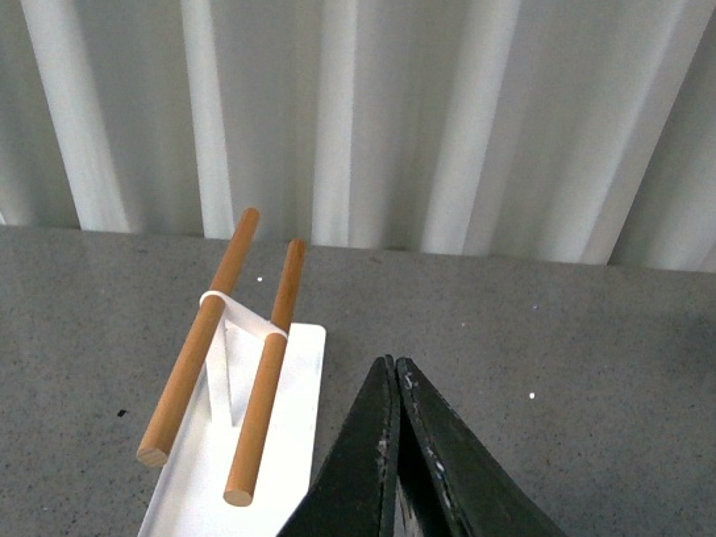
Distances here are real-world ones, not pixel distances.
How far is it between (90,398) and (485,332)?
381 mm

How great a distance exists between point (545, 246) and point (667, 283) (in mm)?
154

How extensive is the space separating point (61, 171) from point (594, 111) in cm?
64.1

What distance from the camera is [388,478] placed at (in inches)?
2.68

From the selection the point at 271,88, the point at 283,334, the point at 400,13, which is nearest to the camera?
the point at 283,334

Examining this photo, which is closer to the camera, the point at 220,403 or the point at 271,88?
the point at 220,403

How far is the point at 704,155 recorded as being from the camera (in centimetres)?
61.6

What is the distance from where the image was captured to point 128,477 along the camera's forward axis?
37.4 cm

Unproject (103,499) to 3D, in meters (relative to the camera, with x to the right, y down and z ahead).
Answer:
(-0.178, 0.161, 0.358)

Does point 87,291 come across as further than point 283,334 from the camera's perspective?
Yes

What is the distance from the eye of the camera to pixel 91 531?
33.9cm

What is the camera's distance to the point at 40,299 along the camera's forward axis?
1.744 ft

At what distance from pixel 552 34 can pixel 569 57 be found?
0.123 ft

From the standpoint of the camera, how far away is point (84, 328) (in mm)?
502

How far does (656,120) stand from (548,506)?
1.412 feet

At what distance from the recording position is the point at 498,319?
57.5cm

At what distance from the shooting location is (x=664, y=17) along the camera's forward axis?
519 millimetres

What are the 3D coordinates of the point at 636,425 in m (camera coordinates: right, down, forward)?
(0.243, 0.137, 0.465)

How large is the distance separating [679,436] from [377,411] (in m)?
0.48

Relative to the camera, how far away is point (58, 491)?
35.9 centimetres

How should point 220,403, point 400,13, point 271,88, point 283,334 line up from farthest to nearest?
point 271,88 > point 400,13 > point 220,403 > point 283,334

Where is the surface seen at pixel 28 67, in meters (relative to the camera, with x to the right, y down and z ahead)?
(-0.372, -0.227, 0.573)

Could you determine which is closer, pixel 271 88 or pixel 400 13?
pixel 400 13
